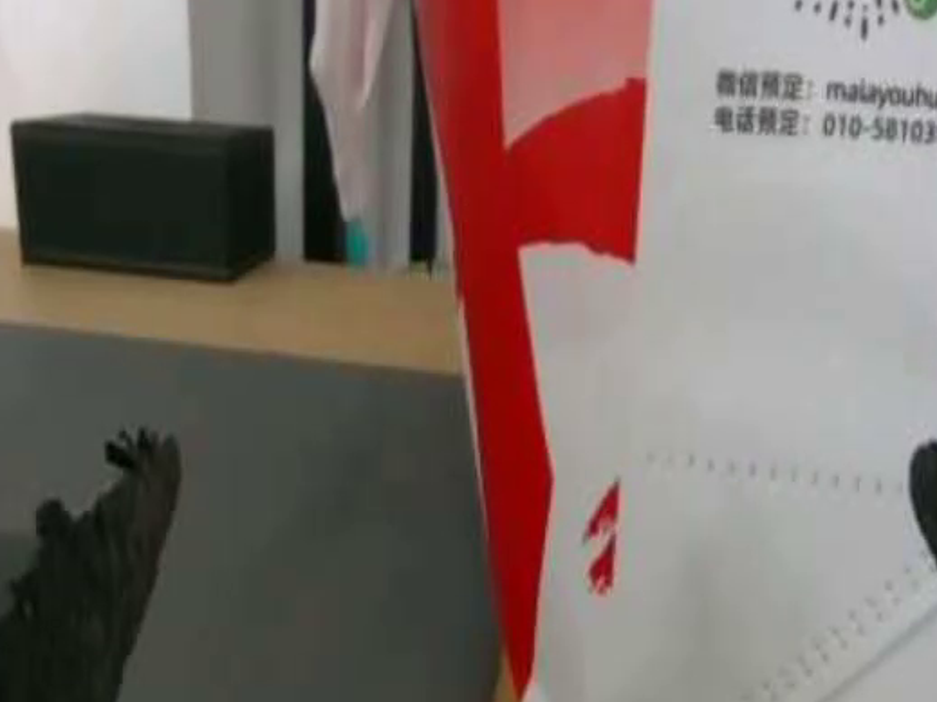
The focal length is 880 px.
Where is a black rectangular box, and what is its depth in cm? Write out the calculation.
Location: (136, 193)
Endpoints: (16, 186), (273, 206)
Size in the image = sqrt((273 - 16)^2 + (206 - 186)^2) = 258 px
Physical size: about 22.5 cm
Depth = focal length * physical size / size in the image = 880 * 22.5 / 258 = 76.7 cm
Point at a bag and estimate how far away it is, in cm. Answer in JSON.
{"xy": [869, 136], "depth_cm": 19.7}
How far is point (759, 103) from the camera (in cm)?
19.9
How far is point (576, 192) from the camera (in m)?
0.22
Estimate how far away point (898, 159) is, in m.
0.20
